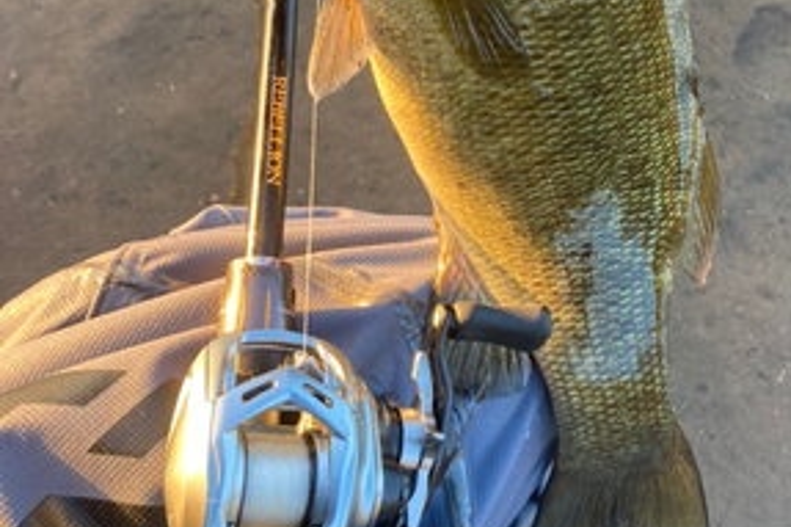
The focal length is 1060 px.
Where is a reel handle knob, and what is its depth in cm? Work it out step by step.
Position in the image: (500, 324)
Edges: (447, 321), (549, 332)
Size in pixels = √((549 − 447)² + (332 − 321)²) = 103 px
Real size ≈ 2.8 cm
Depth = focal length × real size ÷ size in pixels = 1060 × 2.8 ÷ 103 = 28.8 cm
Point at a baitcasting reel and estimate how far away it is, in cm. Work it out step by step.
Position in the image: (318, 451)
Edges: (166, 500), (544, 340)
Size in pixels = √((544 − 166)² + (500 − 340)²) = 410 px
Real size ≈ 9.6 cm
Depth = focal length × real size ÷ size in pixels = 1060 × 9.6 ÷ 410 = 24.8 cm
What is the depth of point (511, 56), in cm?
31.3
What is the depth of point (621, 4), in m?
0.314
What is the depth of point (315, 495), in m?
0.246
